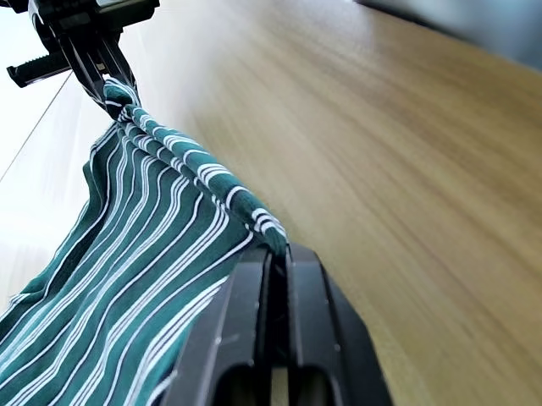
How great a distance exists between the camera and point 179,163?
14.0cm

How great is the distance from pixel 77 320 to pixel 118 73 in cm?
17.6

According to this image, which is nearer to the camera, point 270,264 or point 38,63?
point 270,264

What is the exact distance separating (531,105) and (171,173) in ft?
0.505

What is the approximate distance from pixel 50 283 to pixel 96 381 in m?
0.123

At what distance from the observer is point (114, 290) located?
0.477ft

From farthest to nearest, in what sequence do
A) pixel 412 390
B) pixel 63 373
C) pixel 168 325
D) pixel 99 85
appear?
pixel 99 85 → pixel 63 373 → pixel 168 325 → pixel 412 390

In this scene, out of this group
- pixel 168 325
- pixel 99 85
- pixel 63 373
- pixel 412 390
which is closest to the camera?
pixel 412 390

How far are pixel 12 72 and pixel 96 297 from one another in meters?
0.174

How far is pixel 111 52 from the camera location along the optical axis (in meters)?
0.187

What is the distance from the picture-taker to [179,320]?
10.5 cm

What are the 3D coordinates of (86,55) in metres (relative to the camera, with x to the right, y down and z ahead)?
(-0.134, -0.119, 0.182)

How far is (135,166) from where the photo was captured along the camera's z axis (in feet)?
0.582

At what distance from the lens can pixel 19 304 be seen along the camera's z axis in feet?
0.694

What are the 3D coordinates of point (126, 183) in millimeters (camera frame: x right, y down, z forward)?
(-106, -27, 183)

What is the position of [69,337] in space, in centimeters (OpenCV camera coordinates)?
(-12.7, 7.2, 15.8)

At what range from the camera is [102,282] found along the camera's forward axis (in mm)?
164

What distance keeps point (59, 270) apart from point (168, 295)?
150 millimetres

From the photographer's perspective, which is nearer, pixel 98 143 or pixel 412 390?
pixel 412 390

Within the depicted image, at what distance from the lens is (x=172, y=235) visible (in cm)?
13.3

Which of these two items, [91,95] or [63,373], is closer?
[63,373]

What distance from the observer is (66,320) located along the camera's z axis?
170 mm

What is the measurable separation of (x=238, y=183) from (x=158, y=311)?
68 millimetres
